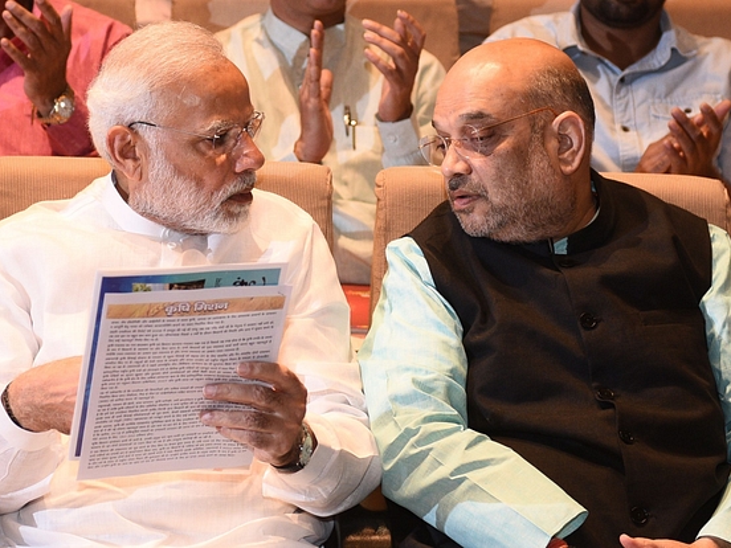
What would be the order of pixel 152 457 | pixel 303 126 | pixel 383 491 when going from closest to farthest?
1. pixel 152 457
2. pixel 383 491
3. pixel 303 126

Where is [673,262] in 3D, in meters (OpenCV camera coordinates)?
(0.66, -0.02, 2.41)

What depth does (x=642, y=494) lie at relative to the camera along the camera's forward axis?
2.15m

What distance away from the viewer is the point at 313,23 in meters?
3.90

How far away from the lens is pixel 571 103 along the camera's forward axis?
2.51m

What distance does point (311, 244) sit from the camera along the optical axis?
2443 mm

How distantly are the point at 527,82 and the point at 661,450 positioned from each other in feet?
2.75

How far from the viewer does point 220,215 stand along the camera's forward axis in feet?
7.45

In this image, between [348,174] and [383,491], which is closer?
[383,491]

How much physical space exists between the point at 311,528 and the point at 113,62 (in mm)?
1032

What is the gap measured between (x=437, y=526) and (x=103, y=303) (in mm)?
814

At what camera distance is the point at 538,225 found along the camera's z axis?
244 cm

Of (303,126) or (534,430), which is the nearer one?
(534,430)

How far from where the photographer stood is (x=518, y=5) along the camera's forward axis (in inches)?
171

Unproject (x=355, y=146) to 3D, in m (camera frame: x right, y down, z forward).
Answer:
(-0.03, -0.43, 3.74)

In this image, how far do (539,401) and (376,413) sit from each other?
326mm

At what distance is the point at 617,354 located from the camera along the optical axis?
2.28m

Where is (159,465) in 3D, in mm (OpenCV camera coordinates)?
(-342, 318, 1856)

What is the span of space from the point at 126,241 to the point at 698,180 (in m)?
1.45

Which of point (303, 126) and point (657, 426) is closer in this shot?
point (657, 426)

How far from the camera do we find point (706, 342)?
2.40 m

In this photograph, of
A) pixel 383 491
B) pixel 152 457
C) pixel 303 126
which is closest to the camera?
pixel 152 457

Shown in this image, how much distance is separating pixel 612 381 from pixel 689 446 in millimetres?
197
